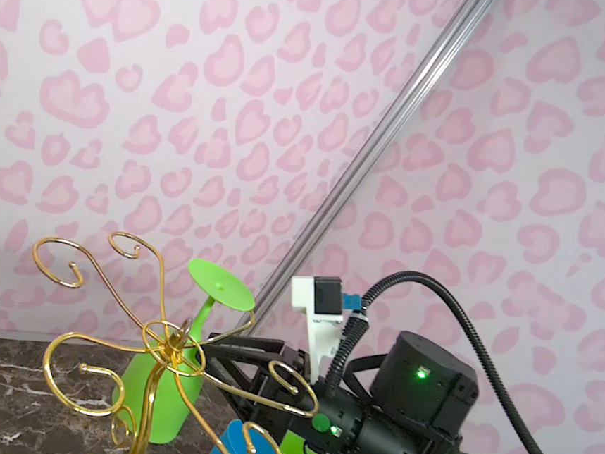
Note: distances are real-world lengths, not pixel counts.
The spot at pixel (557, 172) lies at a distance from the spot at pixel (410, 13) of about 34.0cm.
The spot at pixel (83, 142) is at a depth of 62.4cm.
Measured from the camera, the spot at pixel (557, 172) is 89.7cm away.
